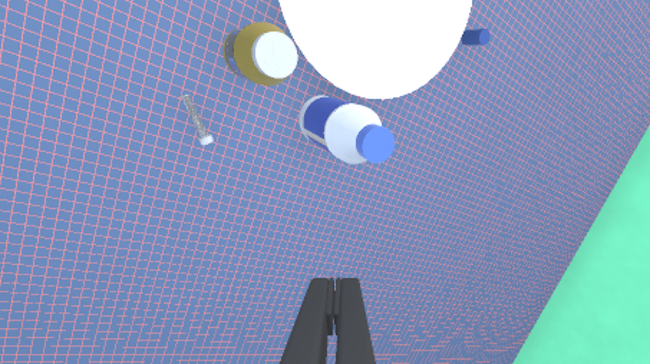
Hey, is the bolt within 20 centimeters of your fingertips right now? Write 1 for yes and 0 for no.
Answer:
0
how far sideways is the cap from the tool tip
Answer:
14.7 centimeters right.
Is the closest approach of the TCP's axis to the bottle @ (264, 53) within 3 centimeters? Write 1 for yes and 0 for no.
Answer:
0
How far does the plate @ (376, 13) sit to either side of the jaws?
Answer:
2.9 centimeters right.
What forward distance along the gripper's axis separates the fingertips from the bottle @ (264, 53)?
Answer:
Around 17.4 centimeters.
tcp to the plate along the approach axis, how far
Answer:
Around 33.7 centimeters.
